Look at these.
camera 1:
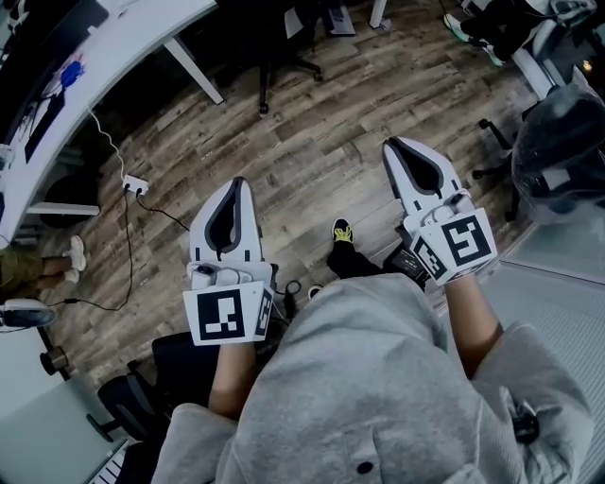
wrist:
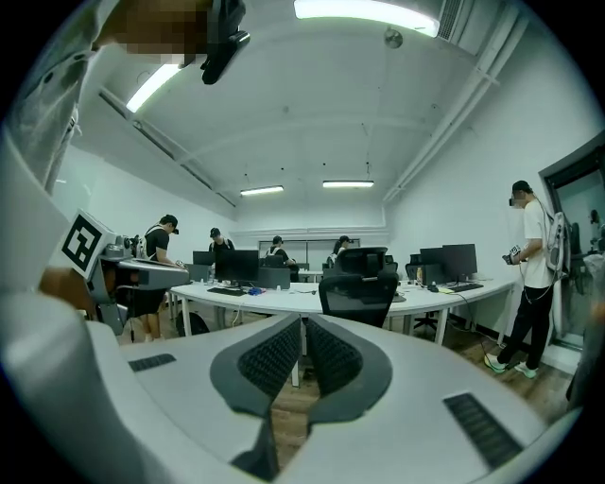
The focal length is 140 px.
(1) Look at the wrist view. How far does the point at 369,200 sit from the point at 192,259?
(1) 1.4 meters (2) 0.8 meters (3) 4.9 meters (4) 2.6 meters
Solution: (3) 4.9 meters
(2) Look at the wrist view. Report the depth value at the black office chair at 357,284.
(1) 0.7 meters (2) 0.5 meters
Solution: (1) 0.7 meters
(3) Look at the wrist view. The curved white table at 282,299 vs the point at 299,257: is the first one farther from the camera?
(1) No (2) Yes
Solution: (1) No
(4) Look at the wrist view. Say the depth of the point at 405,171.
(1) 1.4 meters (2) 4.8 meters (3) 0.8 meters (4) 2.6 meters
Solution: (4) 2.6 meters
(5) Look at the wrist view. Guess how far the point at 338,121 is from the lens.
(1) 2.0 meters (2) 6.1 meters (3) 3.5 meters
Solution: (1) 2.0 meters
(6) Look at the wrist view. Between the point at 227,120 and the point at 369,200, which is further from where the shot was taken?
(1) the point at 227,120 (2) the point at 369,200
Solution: (2) the point at 369,200
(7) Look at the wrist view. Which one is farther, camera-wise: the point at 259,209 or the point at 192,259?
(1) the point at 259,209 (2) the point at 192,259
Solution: (1) the point at 259,209
